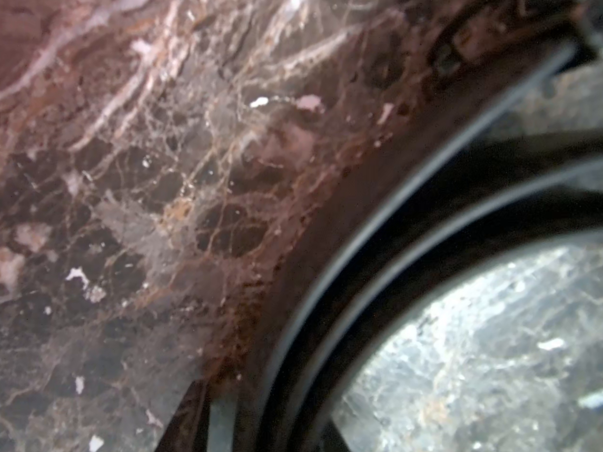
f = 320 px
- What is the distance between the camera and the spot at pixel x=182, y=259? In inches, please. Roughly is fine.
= 3
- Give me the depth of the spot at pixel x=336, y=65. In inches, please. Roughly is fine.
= 3
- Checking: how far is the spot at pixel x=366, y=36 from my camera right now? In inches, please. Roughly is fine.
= 3
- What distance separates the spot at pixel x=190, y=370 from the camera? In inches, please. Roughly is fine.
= 4
